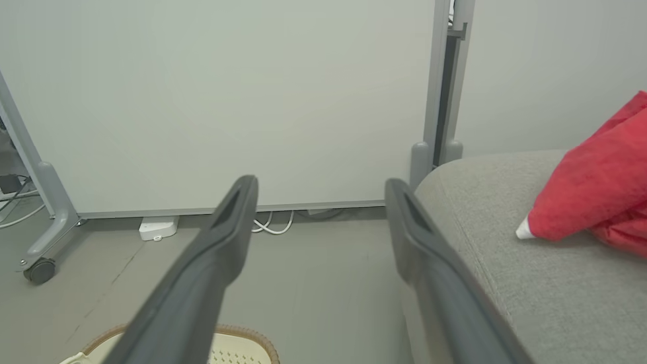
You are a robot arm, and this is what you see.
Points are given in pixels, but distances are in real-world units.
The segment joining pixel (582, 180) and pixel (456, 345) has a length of 29 cm.
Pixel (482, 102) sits 72 cm from the camera.
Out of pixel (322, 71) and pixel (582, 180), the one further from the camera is pixel (322, 71).
